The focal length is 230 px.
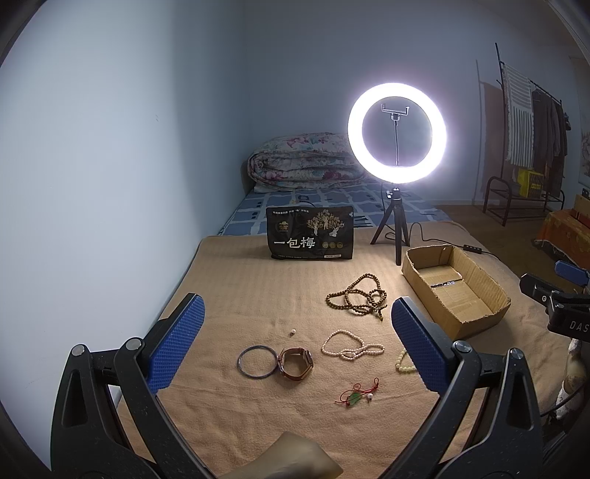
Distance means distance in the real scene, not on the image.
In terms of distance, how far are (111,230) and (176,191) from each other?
0.28 m

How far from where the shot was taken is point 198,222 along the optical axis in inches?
28.58

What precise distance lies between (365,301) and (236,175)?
963 mm

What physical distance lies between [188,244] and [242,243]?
0.18 meters

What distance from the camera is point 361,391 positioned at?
0.27 metres

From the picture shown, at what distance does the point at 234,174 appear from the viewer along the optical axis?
1135mm

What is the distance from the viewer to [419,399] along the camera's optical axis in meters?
0.24

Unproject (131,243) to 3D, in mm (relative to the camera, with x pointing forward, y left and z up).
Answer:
(385, 344, -24)

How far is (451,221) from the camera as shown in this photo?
2.554 feet

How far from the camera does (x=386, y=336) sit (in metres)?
0.37

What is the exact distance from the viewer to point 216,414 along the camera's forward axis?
244 millimetres

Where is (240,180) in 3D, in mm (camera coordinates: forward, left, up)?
(1259, 315, 298)

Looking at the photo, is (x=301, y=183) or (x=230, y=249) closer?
(x=230, y=249)

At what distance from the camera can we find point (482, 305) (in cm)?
36.3

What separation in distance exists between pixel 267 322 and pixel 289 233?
26.7 centimetres

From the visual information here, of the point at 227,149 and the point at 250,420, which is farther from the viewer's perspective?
the point at 227,149

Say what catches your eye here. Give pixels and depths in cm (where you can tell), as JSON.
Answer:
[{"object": "grey bangle", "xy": [256, 361]}, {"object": "tripod", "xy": [396, 138], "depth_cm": 49.6}, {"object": "brown watch", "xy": [296, 363], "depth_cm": 33.6}, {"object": "black snack bag", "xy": [310, 238], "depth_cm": 61.6}, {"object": "tan blanket", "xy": [236, 280], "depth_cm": 55.9}, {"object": "pearl strand", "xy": [350, 345]}]

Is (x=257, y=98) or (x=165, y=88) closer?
(x=165, y=88)
